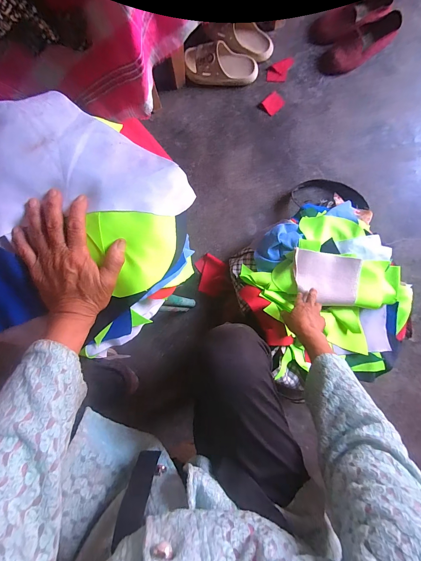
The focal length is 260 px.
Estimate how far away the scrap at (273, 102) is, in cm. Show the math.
Opposite edges: (264, 112), (281, 96)
True size ≈ 6.8 cm
Apparent size = √((281 - 264)² + (112 - 96)²) = 23 px
Depth = focal length × true size / apparent size = 260 × 6.8 / 23 = 76.9 cm
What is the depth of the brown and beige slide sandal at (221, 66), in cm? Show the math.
Opposite edges: (184, 63), (257, 63)
True size ≈ 21.2 cm
Apparent size = 257 - 184 = 73 px
Depth = focal length × true size / apparent size = 260 × 21.2 / 73 = 75.5 cm
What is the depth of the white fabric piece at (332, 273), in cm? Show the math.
Opposite edges: (293, 273), (360, 273)
True size ≈ 17.0 cm
Apparent size = 360 - 293 = 67 px
Depth = focal length × true size / apparent size = 260 × 17.0 / 67 = 66.0 cm
